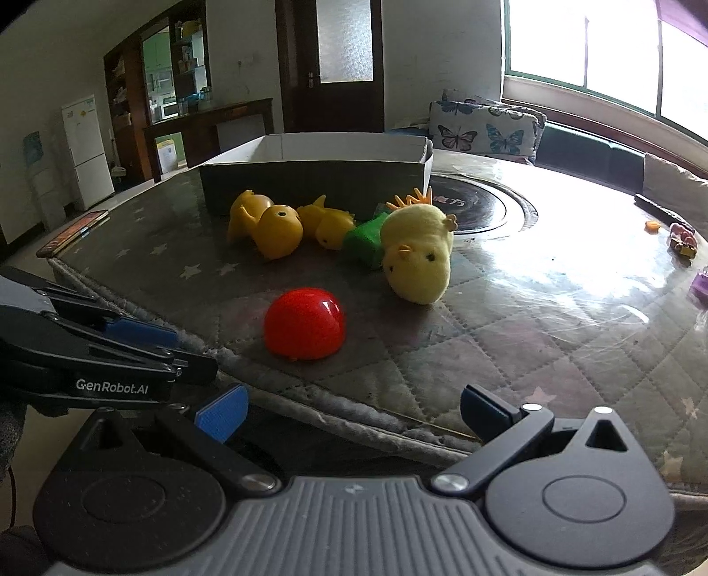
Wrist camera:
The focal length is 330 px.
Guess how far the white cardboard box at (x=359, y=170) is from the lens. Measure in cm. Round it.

That's 33 centimetres.

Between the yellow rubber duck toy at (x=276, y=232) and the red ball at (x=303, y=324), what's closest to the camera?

Should be the red ball.

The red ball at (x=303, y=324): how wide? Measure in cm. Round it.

My estimate is 5 centimetres.

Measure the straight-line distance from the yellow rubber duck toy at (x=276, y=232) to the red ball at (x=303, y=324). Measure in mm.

Estimated: 118 millimetres.

